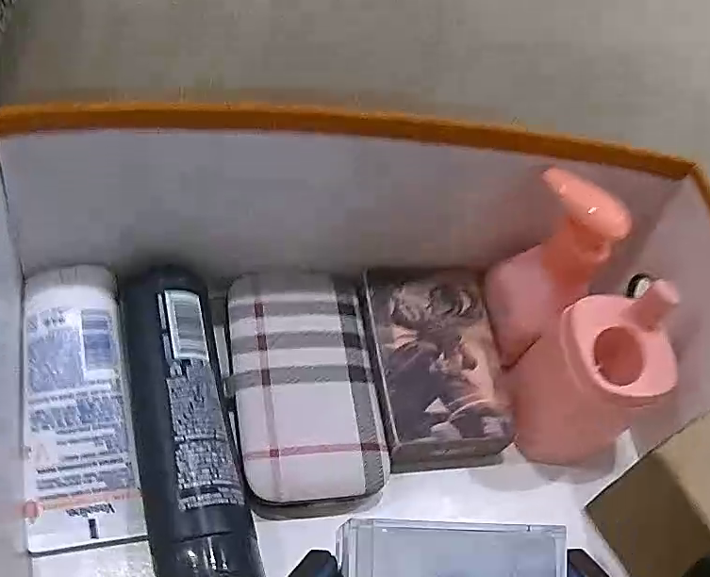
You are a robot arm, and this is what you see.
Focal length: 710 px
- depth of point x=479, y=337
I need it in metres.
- about 0.313 m
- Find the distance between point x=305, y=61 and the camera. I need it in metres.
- about 0.364 m
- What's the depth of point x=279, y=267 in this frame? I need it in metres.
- about 0.309 m
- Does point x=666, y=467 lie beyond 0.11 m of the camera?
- yep
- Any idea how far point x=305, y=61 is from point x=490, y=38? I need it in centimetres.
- about 10.3 cm
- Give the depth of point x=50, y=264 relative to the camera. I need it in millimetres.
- about 274 mm
